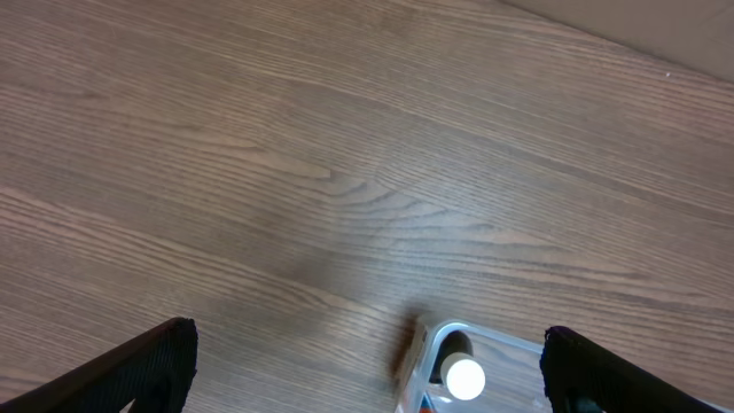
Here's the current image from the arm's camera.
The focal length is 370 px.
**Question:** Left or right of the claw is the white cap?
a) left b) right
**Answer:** b

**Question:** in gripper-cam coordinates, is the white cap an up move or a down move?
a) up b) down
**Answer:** b

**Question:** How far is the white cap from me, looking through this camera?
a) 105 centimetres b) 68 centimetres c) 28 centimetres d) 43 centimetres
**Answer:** c

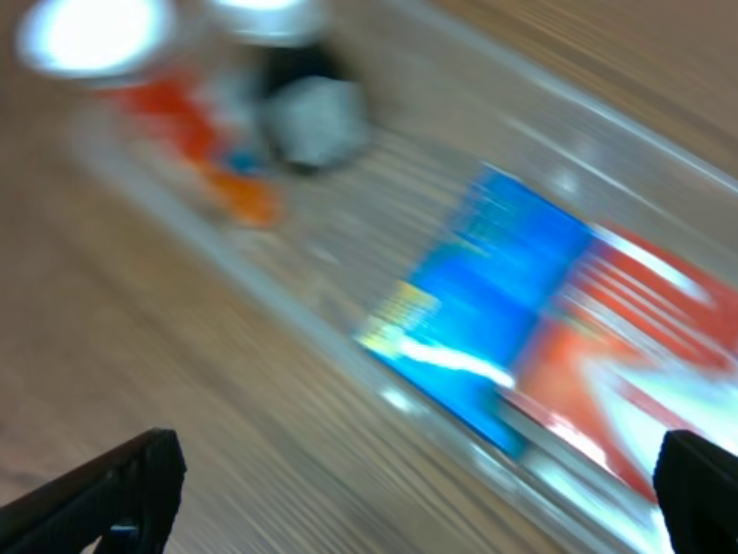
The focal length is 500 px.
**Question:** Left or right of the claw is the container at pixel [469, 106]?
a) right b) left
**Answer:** a

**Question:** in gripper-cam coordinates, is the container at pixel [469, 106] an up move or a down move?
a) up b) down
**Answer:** a

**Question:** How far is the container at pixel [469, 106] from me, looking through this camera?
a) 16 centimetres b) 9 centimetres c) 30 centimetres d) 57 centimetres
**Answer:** c

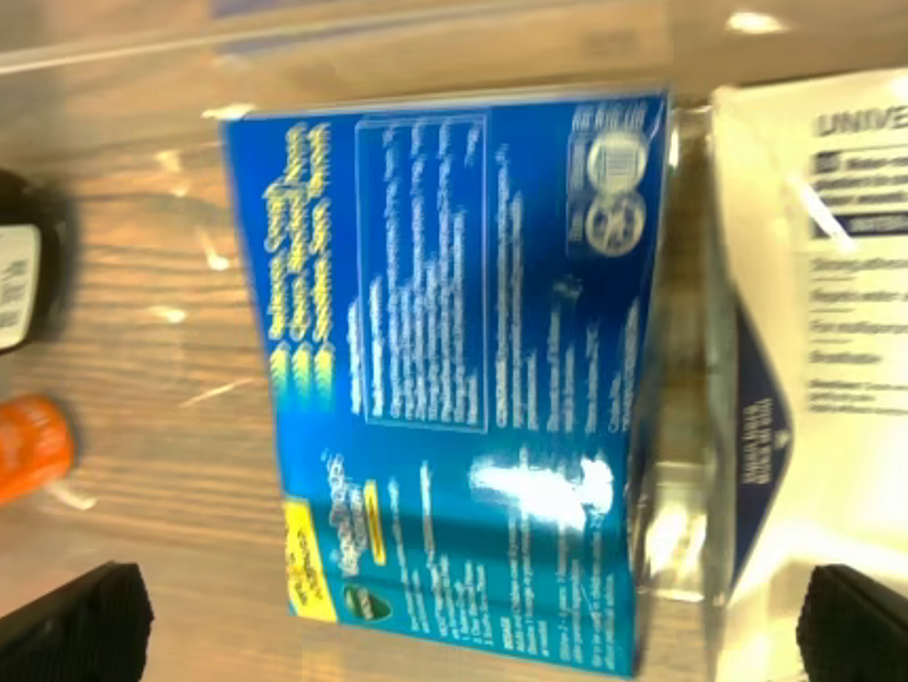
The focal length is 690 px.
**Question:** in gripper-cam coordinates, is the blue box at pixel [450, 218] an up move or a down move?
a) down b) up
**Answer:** b

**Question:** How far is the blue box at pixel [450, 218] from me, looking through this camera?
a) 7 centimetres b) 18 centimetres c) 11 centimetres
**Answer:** c

